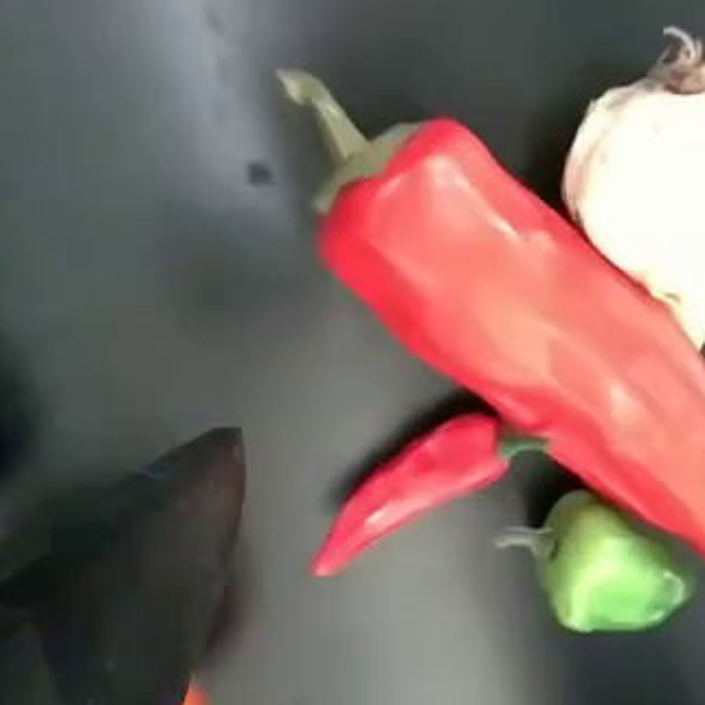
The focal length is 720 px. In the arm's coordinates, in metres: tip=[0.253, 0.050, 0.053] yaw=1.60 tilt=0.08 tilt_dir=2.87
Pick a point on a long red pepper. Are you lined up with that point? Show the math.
Long red pepper: at (523, 326)
Where the gripper would land: (483, 396)
Offset right in the picture: about 0.006 m
Offset up in the picture: about 0.015 m
Picture right, in the arm's axes = (cos(yaw), sin(yaw)) = (cos(1.60), sin(1.60)) = (-0.029, 1.000)
Picture up, in the arm's axes = (-sin(yaw), cos(yaw)) = (-1.000, -0.029)
Move = offset right * picture right + offset up * picture up = 0.006 * (-0.029, 1.000) + 0.015 * (-1.000, -0.029) = (-0.015, 0.006) m
Target = tip + move = (0.253, 0.050) + (-0.015, 0.006) = (0.238, 0.056) m
Distance to move = sqrt((-0.015)^2 + 0.006^2) = 0.016 m
Lined up (within 0.02 m)? 0.016 < 0.02, so yes
